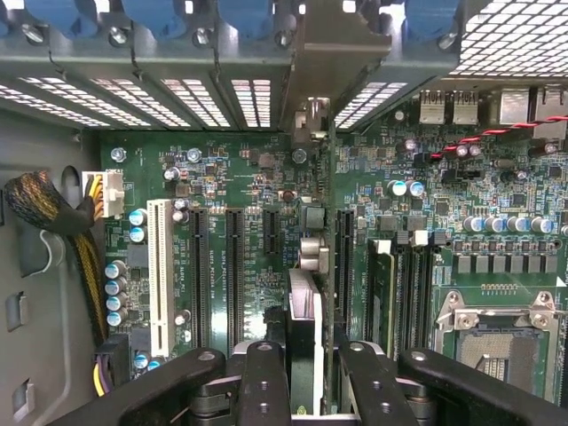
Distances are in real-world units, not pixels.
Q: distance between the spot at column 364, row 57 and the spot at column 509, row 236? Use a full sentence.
Measured in 3D, the distance from the spot at column 364, row 57 to the spot at column 509, row 236 is 17.3 centimetres.

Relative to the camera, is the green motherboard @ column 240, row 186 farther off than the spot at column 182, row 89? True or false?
true

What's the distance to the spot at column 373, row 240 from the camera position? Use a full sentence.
The depth at the spot at column 373, row 240 is 19.4 centimetres.

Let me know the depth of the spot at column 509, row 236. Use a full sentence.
Relative to the camera, the spot at column 509, row 236 sits at a depth of 20.4 centimetres.

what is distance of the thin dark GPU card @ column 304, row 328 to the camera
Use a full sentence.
From the lens, the thin dark GPU card @ column 304, row 328 is about 11.9 centimetres away.

